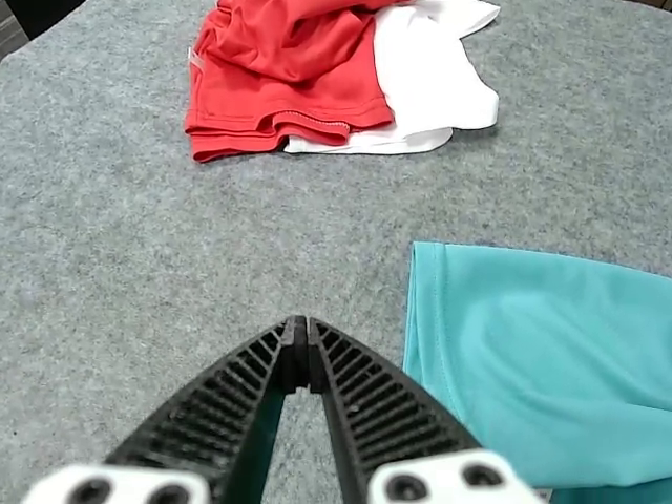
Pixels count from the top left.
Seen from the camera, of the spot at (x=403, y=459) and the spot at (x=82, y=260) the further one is the spot at (x=82, y=260).
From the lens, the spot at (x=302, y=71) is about 0.40 meters away.
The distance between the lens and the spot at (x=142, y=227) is 0.35 meters.
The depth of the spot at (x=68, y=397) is 0.30 meters.
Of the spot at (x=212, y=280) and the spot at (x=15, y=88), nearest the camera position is the spot at (x=212, y=280).
